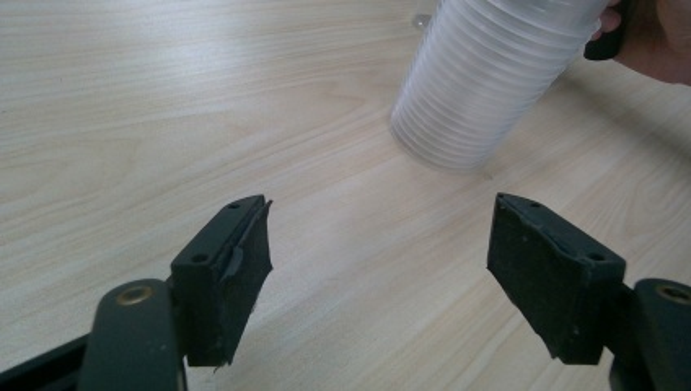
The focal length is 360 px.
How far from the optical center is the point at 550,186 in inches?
9.23

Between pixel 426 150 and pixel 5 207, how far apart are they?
0.196 m

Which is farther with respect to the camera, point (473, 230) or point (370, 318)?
point (473, 230)

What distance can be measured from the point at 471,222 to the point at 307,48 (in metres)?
0.165

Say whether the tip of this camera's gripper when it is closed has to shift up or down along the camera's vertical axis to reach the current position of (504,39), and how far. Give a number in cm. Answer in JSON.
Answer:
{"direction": "up", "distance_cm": 7.5}

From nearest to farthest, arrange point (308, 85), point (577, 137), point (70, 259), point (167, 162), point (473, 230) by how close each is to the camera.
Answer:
point (70, 259) < point (167, 162) < point (473, 230) < point (308, 85) < point (577, 137)

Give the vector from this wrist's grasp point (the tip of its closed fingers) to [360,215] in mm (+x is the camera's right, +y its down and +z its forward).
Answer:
(-2, 3, 67)

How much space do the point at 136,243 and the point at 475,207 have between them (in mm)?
172

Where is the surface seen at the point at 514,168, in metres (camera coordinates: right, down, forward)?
(0.112, -0.018, 0.236)

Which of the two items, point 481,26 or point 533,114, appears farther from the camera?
point 533,114

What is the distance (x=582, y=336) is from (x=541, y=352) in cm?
11.1

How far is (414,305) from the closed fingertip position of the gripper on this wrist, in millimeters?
66

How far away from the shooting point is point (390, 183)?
199 millimetres

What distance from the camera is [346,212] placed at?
7.06 inches

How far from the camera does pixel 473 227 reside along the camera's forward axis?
0.196 metres

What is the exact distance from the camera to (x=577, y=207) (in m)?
0.230

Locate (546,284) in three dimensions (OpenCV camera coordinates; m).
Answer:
(0.045, 0.020, 0.078)

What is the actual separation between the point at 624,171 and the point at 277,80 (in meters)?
0.267

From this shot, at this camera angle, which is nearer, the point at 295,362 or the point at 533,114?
the point at 295,362

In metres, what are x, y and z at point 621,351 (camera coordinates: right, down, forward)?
(0.050, 0.028, 0.064)

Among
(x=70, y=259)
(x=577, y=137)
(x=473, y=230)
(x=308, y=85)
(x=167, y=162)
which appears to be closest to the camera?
(x=70, y=259)

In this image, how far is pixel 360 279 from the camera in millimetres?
160

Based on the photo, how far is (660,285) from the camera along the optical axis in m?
0.064

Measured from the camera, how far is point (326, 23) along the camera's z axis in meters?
0.278

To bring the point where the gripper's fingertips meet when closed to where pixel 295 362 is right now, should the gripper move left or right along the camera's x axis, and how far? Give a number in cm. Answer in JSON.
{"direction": "left", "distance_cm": 2.9}

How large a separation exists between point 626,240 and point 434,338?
161 mm

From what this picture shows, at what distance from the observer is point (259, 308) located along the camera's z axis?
0.465 ft
